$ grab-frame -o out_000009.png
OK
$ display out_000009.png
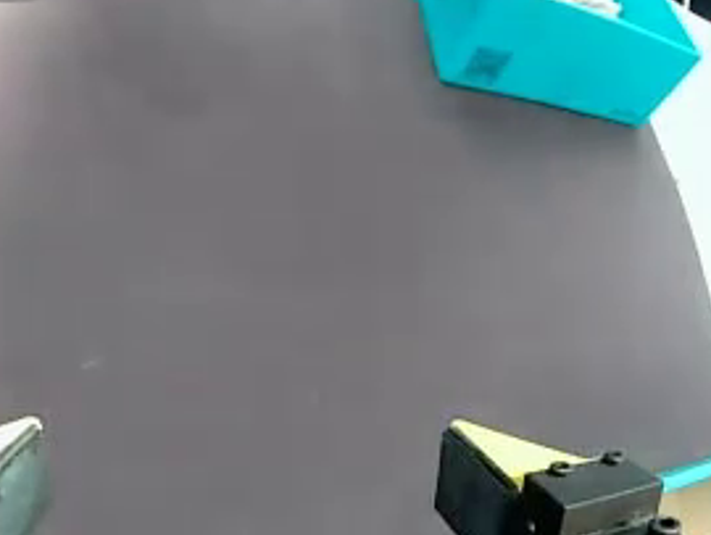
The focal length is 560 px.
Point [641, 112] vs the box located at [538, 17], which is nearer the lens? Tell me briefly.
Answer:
The box located at [538, 17] is nearer.
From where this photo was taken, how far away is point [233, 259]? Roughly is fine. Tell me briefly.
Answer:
Maybe 40 centimeters.
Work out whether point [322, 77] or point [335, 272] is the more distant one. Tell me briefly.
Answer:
Probably point [322, 77].
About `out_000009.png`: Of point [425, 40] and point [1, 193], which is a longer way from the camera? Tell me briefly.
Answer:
Looks like point [425, 40].
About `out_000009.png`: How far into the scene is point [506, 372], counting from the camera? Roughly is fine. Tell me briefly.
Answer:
I'd say 44 centimeters.
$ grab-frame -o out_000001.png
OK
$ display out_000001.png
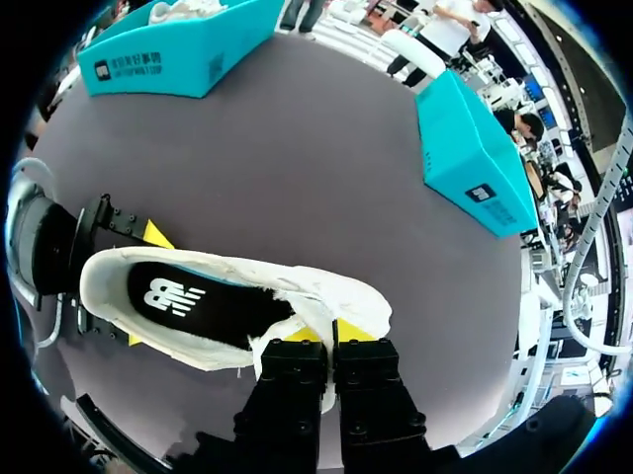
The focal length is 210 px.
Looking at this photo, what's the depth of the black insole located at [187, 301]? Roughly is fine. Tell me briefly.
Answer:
It's 15 centimeters away.
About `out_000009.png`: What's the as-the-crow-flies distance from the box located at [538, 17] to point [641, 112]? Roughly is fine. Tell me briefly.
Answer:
My estimate is 23 centimeters.
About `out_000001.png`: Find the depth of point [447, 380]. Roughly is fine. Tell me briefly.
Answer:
That's 30 centimeters.
